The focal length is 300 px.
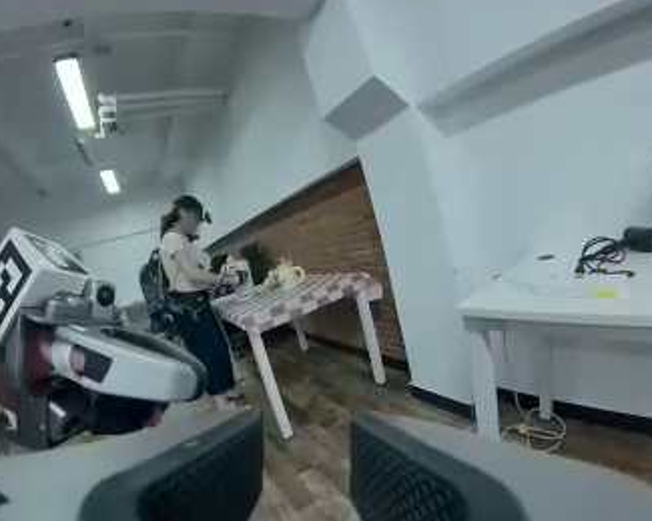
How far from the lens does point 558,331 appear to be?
24.16 inches

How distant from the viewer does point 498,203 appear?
1247 millimetres

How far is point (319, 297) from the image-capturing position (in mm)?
1737

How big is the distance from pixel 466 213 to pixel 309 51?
118.3 centimetres

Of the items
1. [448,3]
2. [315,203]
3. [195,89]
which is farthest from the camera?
[195,89]

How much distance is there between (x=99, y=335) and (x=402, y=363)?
2.14 metres

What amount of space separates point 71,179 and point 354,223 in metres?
5.79

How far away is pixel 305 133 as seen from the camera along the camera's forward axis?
2.12 meters

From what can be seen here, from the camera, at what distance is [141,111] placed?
9.508 feet

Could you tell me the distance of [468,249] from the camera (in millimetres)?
1357

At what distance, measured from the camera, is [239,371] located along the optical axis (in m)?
2.86

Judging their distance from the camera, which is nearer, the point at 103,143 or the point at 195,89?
the point at 195,89

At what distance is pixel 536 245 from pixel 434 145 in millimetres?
625

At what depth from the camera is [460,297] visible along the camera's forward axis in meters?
1.32

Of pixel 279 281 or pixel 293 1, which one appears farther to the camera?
pixel 279 281

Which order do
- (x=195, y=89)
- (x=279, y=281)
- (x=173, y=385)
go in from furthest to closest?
1. (x=195, y=89)
2. (x=279, y=281)
3. (x=173, y=385)

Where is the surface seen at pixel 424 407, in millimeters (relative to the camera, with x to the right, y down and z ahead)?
(570, 843, 1607)

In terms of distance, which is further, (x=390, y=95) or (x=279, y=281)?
(x=279, y=281)

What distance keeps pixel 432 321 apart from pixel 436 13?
55.93 inches

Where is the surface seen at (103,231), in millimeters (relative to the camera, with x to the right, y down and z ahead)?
(-4284, -570, 5003)

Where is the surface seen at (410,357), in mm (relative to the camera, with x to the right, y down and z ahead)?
(492, 564, 1693)

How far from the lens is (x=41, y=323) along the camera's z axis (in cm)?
16.1

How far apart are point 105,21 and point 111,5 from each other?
159.1cm
